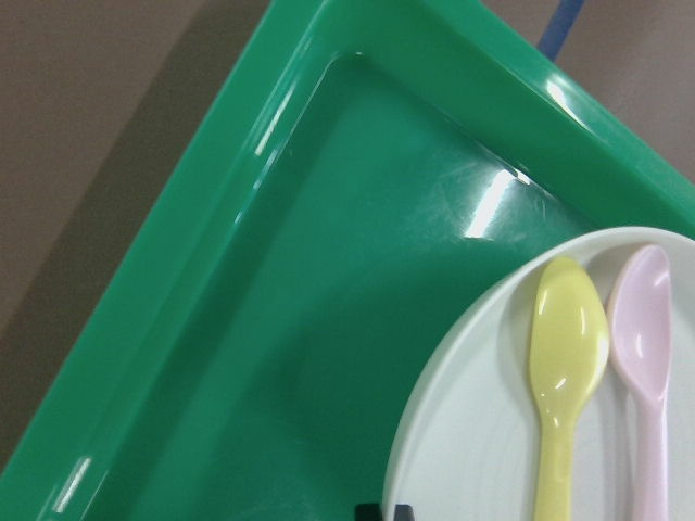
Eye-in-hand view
How far is the spot at pixel (336, 191) from me, looking through this camera? Roughly is fine. Spell it out.
Answer: Eighteen centimetres.
What's the extra depth of the spot at pixel (379, 173) beyond the spot at pixel (108, 331)? Roughly is fine. Spell it out.
Answer: Six centimetres.
Tell me how far into the scene the spot at pixel (599, 234) sits, measured from the camera. Roughly is fine. Spell it out.
Answer: Seventeen centimetres.
The spot at pixel (591, 394): less than 20 centimetres from camera? Answer yes or no.
Answer: Yes.
Who is nearer to the camera, the spot at pixel (202, 263) or the spot at pixel (414, 279)?
Answer: The spot at pixel (202, 263).
